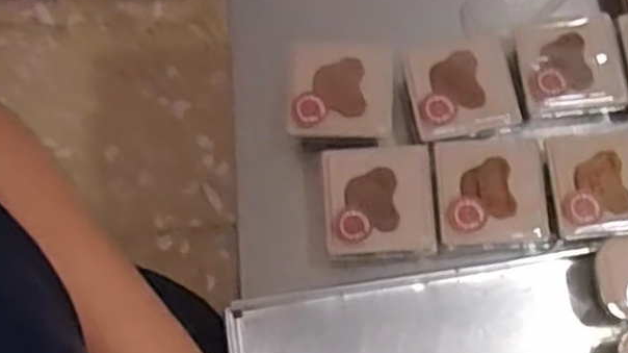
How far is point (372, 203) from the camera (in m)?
0.61
